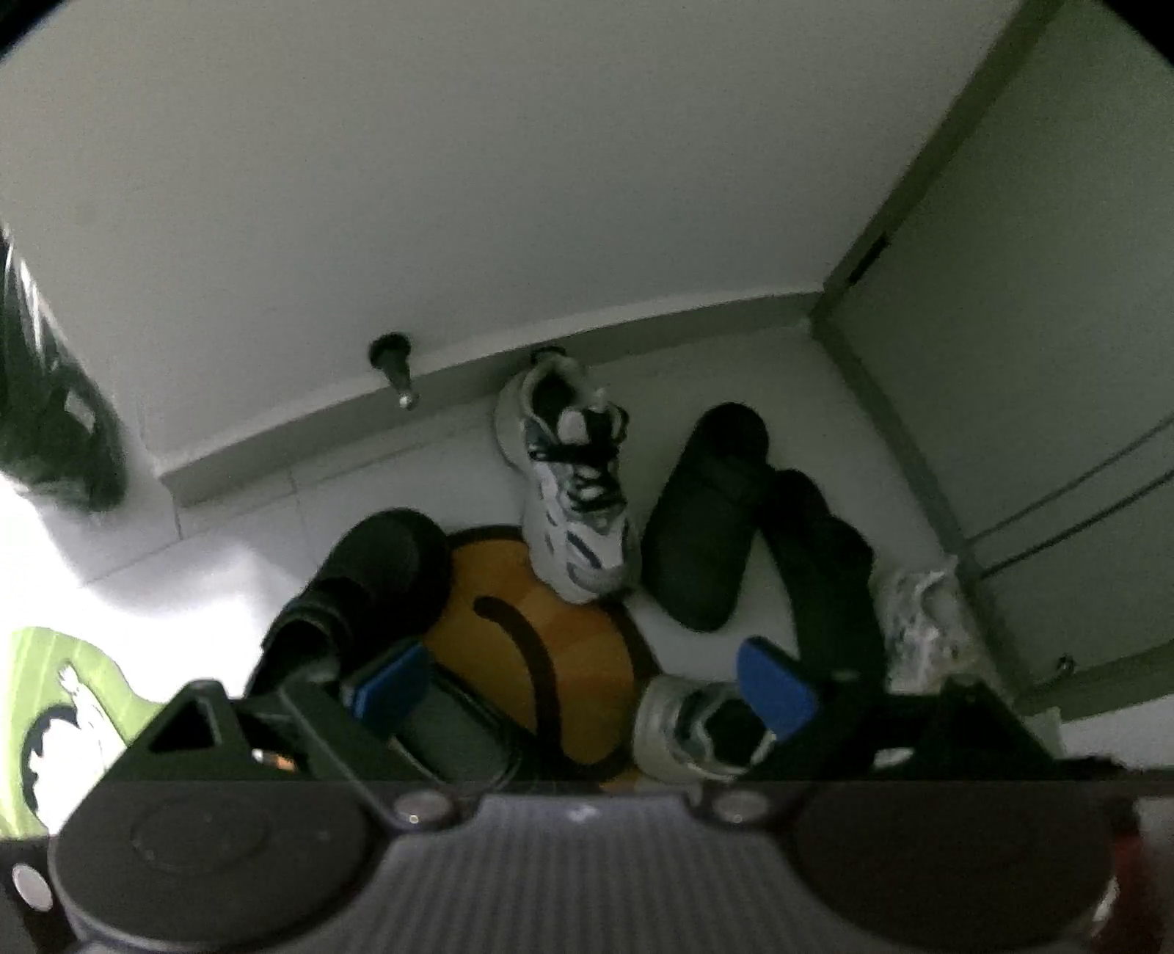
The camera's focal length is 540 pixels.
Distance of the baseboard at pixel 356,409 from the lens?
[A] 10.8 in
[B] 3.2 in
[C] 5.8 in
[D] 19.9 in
D
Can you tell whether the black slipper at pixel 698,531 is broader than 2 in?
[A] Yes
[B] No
A
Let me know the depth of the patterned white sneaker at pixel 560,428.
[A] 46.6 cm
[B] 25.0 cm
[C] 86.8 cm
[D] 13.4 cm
A
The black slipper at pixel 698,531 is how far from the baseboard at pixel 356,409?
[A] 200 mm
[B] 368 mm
B
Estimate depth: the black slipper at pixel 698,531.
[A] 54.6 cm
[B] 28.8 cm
A
